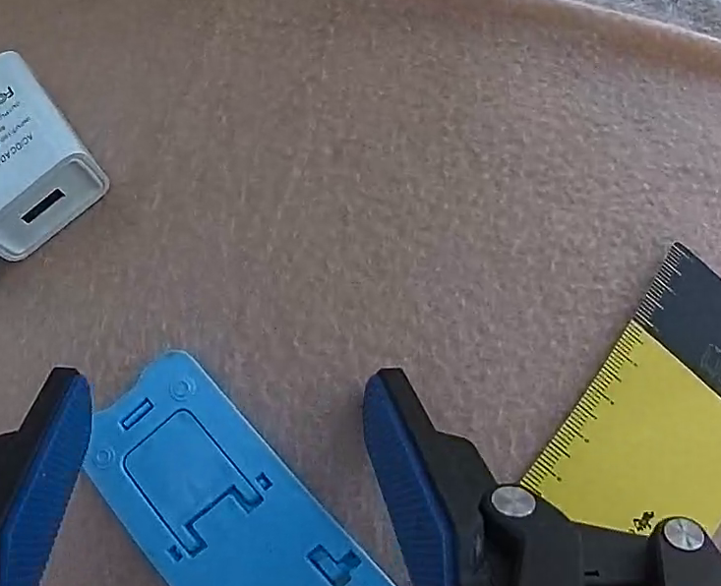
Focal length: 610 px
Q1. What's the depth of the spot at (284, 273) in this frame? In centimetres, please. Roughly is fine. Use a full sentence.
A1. The spot at (284, 273) lies at roughly 14 cm from the camera.

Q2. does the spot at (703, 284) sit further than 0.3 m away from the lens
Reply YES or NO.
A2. NO

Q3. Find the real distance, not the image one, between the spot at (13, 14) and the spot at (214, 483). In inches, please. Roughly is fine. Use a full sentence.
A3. The Euclidean distance from the spot at (13, 14) to the spot at (214, 483) measures 7 in.

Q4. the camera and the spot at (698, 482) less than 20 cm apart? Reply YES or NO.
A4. YES

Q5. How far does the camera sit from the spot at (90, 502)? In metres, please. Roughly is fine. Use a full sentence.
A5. The z-distance from the camera to the spot at (90, 502) is 0.13 m.

